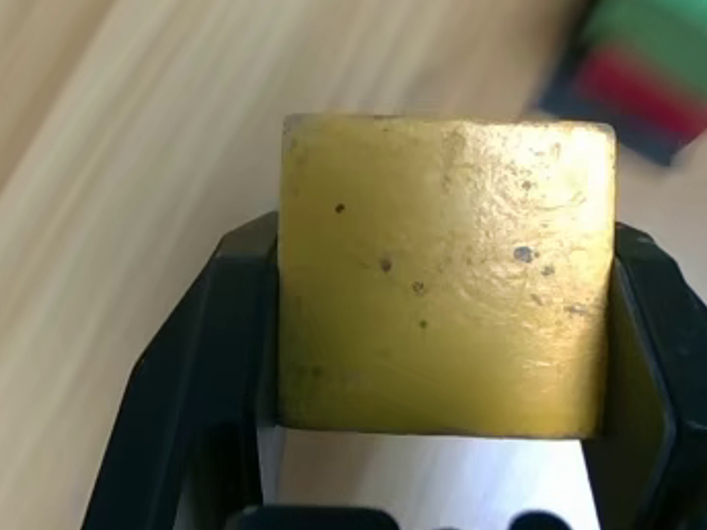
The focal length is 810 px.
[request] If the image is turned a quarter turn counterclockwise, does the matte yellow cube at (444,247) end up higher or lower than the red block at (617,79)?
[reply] lower
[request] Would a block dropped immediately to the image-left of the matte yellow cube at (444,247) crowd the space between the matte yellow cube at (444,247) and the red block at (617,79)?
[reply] no
